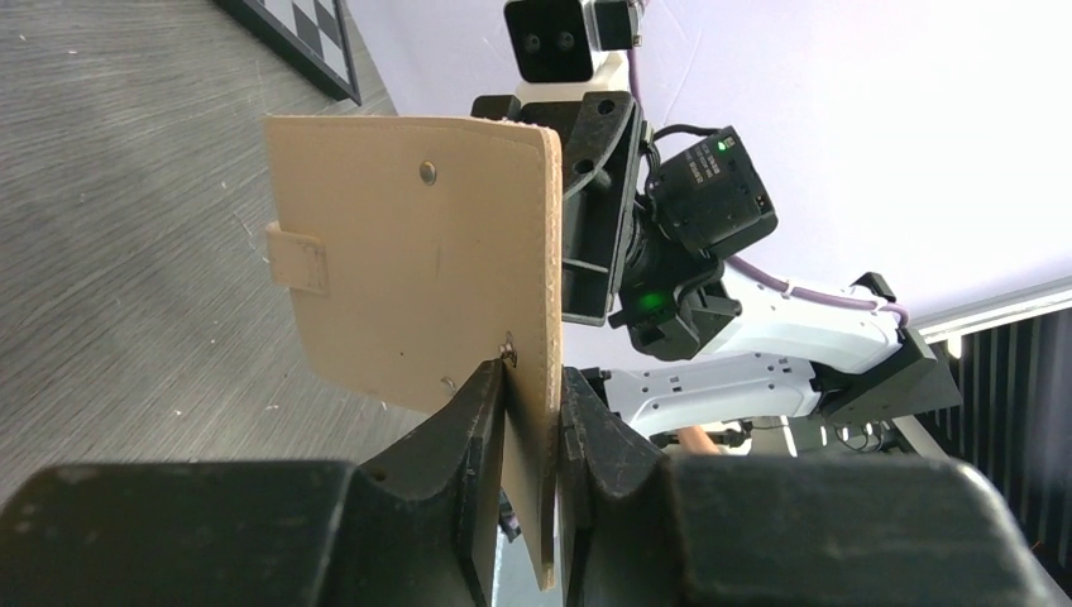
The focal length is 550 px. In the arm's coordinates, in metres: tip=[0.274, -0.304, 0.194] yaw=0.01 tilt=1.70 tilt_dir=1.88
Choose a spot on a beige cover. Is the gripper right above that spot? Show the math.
Beige cover: at (419, 264)
Going straight down, the gripper lands at: (40, 540)
Offset right in the image ≈ -0.033 m (measured parallel to the ground, though from here the point appears right of the landing spot)
Offset up in the image ≈ 0.020 m
Image right, in the arm's axes = (cos(yaw), sin(yaw)) = (cos(0.01), sin(0.01)) = (1.000, 0.010)
Image up, in the arm's axes = (-sin(yaw), cos(yaw)) = (-0.010, 1.000)
Move = offset right × image right + offset up × image up = -0.033 × (1.000, 0.010) + 0.020 × (-0.010, 1.000) = (-0.033, 0.020) m
New position = tip + move = (0.274, -0.304) + (-0.033, 0.020) = (0.241, -0.284) m
Length of the move = √((-0.033)² + 0.020²) = 0.039 m
Lined up (within 0.02 m)? 0.039 ≥ 0.02, so no
